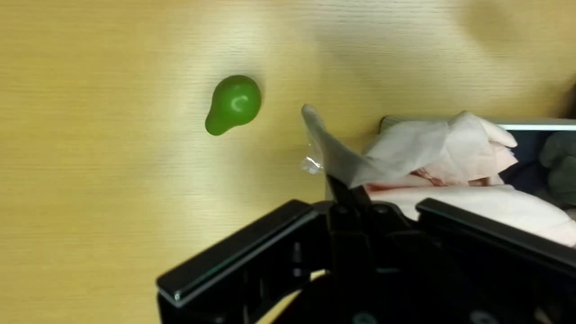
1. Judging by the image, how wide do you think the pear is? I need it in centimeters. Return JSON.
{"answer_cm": 6.2}
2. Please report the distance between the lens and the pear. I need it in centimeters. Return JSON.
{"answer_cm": 42.0}
